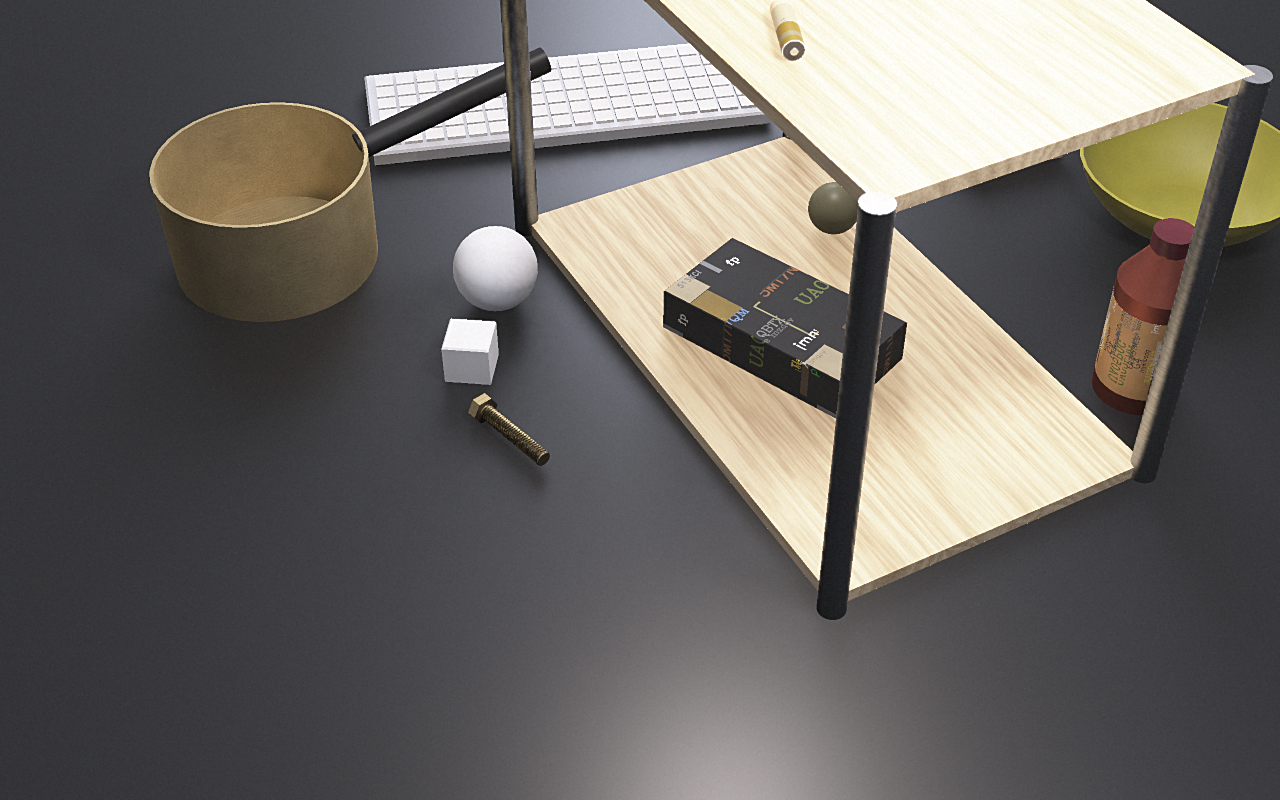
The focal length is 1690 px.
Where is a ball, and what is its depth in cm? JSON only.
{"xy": [495, 268], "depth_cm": 129.3}
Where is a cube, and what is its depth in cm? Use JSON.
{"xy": [470, 351], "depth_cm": 125.4}
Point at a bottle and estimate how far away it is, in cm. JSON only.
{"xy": [1140, 317], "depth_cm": 119.3}
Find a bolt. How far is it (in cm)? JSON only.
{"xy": [507, 428], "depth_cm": 122.2}
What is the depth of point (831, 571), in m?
1.08
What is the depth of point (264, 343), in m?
1.31
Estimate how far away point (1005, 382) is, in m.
1.26
